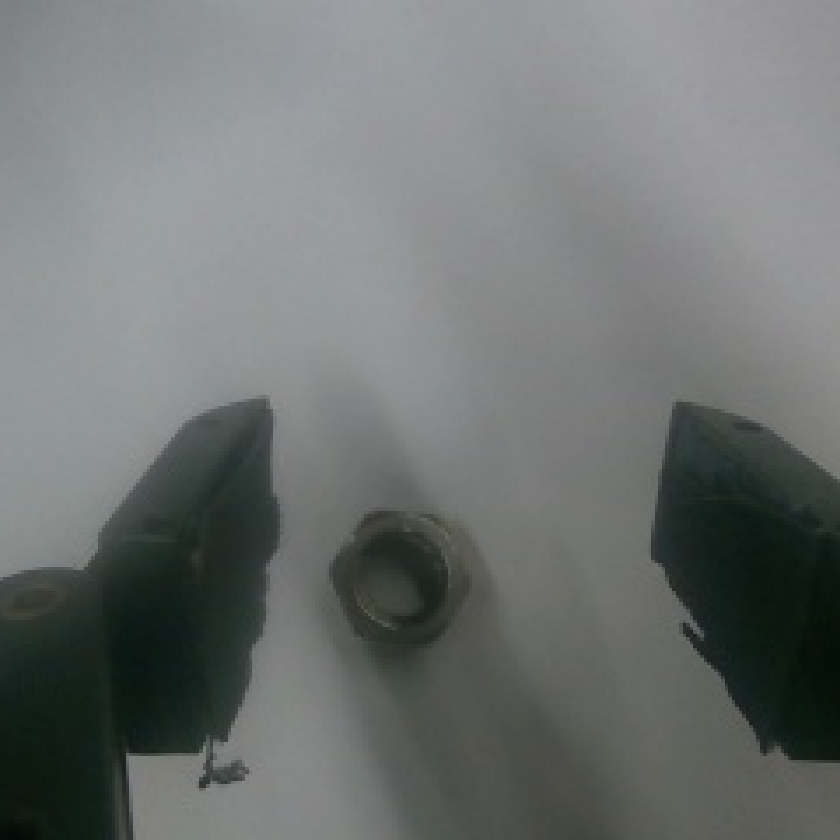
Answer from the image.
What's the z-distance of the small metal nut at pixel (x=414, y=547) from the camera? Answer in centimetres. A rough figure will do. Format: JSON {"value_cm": 13}
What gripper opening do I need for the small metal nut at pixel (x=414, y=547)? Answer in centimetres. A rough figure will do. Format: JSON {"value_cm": 2}
